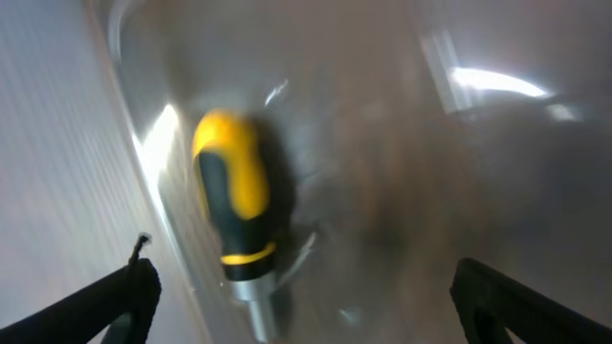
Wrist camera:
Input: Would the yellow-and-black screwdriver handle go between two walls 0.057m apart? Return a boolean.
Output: true
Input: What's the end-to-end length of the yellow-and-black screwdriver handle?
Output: close to 0.078m
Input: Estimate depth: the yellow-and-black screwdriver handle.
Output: It's about 0.134m away.
